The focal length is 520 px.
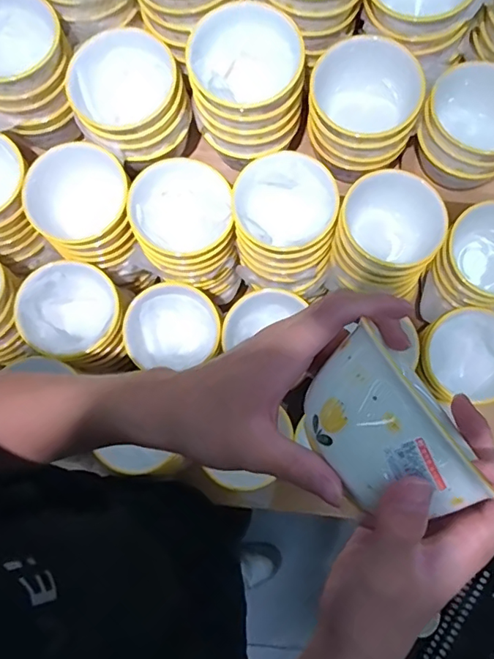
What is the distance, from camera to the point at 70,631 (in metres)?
0.29

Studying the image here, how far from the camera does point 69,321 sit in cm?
68.8

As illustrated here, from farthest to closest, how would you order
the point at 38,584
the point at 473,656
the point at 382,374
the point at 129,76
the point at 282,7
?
the point at 473,656
the point at 129,76
the point at 282,7
the point at 38,584
the point at 382,374

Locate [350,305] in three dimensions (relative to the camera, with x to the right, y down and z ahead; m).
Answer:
(0.054, -0.012, 0.266)

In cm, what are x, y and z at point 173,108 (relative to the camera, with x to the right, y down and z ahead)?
(-7.7, -23.9, 57.8)

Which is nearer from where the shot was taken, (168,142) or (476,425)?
(476,425)

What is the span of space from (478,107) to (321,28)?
0.631 feet

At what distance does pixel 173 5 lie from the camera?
562 mm

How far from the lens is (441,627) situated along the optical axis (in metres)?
1.30

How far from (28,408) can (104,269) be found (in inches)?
13.76

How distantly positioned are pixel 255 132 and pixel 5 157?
0.33 meters

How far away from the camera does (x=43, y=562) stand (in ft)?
1.00

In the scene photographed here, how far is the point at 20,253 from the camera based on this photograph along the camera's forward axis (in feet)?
2.27

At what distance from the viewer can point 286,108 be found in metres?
0.56

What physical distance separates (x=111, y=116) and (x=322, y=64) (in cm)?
24.6

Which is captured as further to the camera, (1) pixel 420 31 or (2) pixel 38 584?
(1) pixel 420 31

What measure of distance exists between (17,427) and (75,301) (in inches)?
14.02

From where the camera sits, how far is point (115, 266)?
2.260 ft

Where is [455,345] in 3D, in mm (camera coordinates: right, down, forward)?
(270, 21, 648)

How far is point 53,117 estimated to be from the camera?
0.62m

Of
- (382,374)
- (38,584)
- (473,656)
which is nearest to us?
(382,374)

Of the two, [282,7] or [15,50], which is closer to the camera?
[282,7]

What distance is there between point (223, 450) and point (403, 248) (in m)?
0.44
